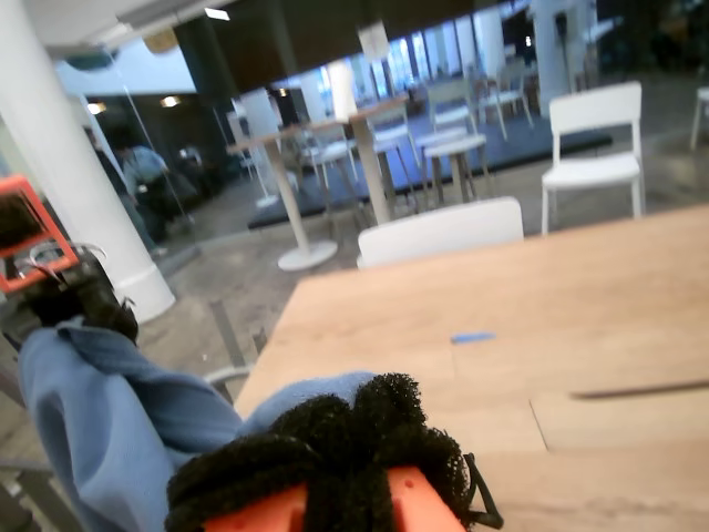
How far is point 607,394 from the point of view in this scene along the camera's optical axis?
1.559 ft

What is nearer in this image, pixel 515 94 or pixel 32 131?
pixel 32 131

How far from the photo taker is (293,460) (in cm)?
7.9

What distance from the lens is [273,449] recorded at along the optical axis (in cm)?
7.9

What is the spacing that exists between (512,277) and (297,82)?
2.77 meters

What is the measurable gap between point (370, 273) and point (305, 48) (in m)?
2.60

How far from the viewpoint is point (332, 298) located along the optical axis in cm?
89.3

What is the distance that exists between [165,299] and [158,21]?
2.09m

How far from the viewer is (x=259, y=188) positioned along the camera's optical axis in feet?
11.92

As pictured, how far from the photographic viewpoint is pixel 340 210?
3278 mm

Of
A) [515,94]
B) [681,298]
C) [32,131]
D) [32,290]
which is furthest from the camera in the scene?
[515,94]

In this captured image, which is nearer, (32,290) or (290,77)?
(32,290)

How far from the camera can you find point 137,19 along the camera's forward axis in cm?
282.6

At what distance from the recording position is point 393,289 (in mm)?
847

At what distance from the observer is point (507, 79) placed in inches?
113.63

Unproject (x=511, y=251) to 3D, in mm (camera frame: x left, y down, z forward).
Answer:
(-425, -32, 852)

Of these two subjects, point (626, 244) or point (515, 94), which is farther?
point (515, 94)

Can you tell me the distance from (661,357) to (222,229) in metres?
3.58

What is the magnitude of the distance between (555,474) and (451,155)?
185.1 cm

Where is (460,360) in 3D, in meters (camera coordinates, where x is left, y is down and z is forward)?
(-0.218, 0.151, 0.599)

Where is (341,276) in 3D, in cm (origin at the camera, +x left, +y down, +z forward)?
(-4.9, 2.9, 98.5)

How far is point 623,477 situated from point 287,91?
3160 millimetres

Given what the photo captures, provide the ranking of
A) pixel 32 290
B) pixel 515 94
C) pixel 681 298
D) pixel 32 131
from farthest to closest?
pixel 515 94
pixel 32 131
pixel 681 298
pixel 32 290
